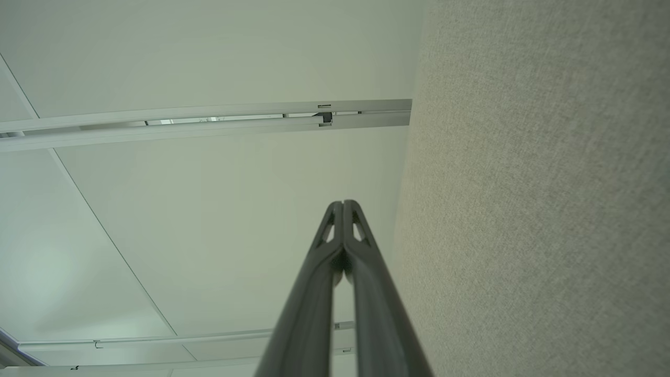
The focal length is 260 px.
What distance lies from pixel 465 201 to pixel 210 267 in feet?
3.250

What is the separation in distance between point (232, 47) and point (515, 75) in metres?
0.623

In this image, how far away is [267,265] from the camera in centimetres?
99.0

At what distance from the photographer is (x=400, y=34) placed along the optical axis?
0.602 m

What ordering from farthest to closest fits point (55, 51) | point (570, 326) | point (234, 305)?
point (234, 305), point (55, 51), point (570, 326)

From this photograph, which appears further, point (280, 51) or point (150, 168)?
point (150, 168)

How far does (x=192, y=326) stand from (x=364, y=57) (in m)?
1.371

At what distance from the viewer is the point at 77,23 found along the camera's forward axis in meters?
0.573

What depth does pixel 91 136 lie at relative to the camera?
2.305ft

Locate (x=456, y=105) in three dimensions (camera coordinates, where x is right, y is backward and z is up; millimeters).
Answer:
(127, -267, 85)

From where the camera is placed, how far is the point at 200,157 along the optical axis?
75.3 centimetres

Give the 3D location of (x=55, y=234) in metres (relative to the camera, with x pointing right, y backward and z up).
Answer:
(-0.926, -0.819, -0.159)

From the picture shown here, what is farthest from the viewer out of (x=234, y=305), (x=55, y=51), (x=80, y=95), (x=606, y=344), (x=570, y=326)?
(x=234, y=305)

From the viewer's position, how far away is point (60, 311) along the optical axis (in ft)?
3.350

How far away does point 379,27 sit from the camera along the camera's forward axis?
1.941ft

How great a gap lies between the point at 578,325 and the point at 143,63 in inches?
34.30

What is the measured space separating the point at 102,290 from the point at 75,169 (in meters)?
0.520

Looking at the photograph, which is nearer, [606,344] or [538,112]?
[606,344]

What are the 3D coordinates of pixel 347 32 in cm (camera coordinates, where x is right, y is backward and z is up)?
(3.3, -59.7, 36.0)

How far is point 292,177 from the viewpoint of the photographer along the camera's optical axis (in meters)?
0.799

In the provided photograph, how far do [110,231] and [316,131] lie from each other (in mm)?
802

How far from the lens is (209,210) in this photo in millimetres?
846

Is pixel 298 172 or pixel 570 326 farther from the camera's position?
pixel 298 172
